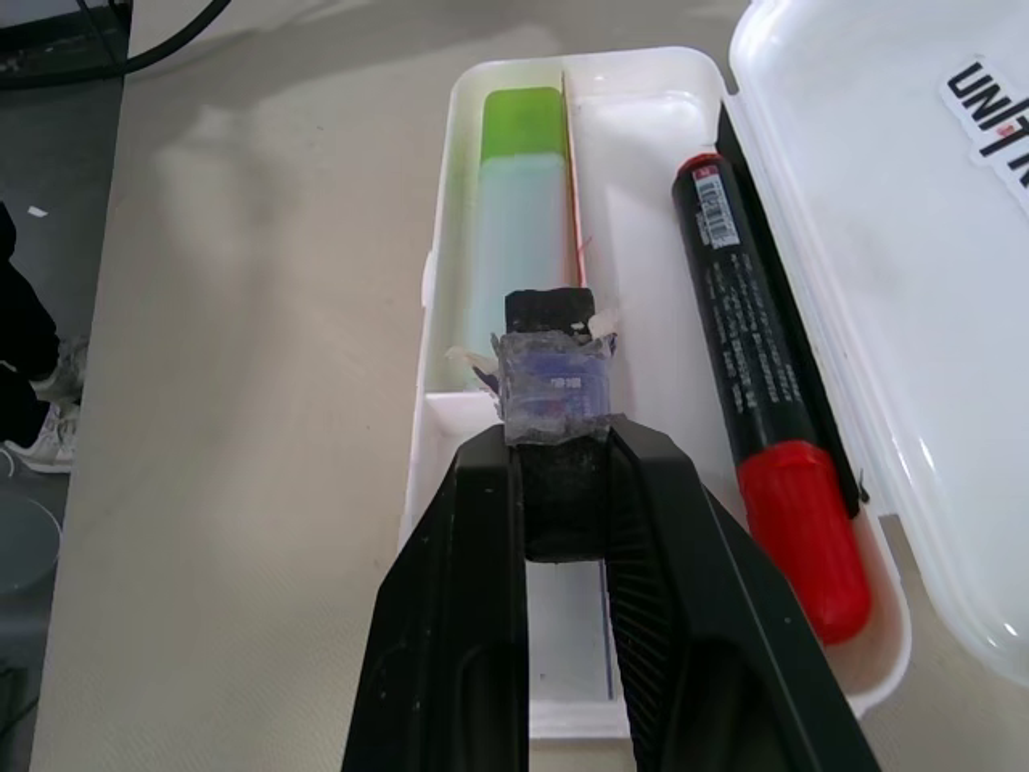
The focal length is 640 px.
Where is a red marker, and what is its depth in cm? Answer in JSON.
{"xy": [798, 518], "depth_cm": 12.3}
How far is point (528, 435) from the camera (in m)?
0.089
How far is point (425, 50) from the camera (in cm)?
27.9
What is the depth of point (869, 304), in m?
0.133
